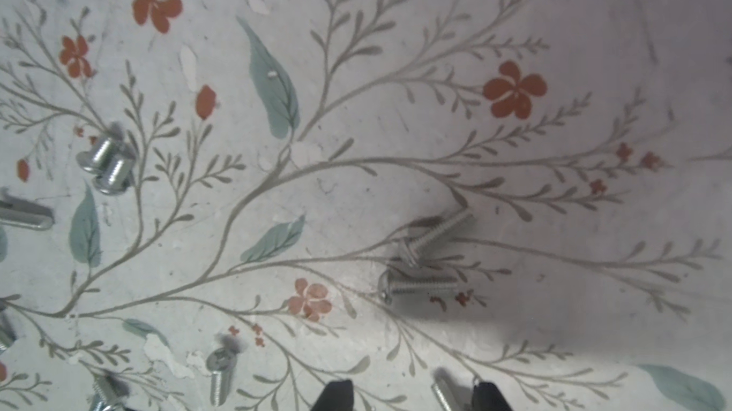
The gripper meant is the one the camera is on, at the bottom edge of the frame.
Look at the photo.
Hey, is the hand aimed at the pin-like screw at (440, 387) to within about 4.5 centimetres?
Yes.
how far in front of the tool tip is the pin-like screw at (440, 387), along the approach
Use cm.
1.7
